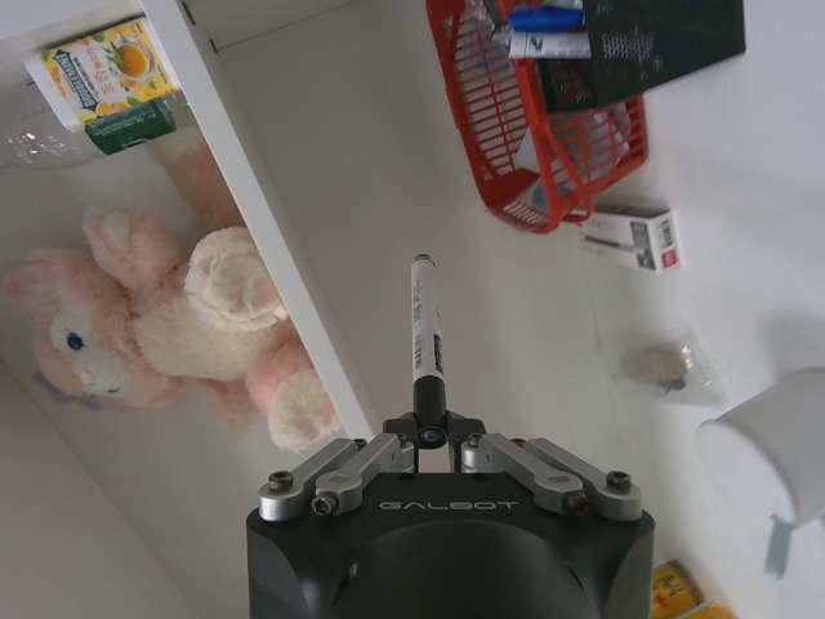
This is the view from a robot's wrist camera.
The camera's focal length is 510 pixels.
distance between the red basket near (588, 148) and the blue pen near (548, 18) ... 5 inches
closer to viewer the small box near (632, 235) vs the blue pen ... The blue pen
